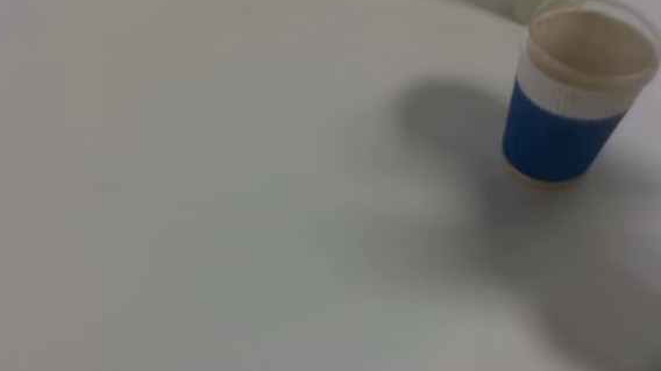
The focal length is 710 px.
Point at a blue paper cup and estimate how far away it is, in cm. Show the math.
Location: (589, 50)
Edges: (518, 64), (623, 116)
Apparent span = sqrt((623 - 518)^2 + (116 - 64)^2) = 117 px
Actual span ≈ 7.1 cm
Distance = focal length * actual span / apparent span = 710 * 7.1 / 117 = 43.1 cm
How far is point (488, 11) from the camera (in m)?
0.639
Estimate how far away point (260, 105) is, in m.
0.559
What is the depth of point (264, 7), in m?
0.645
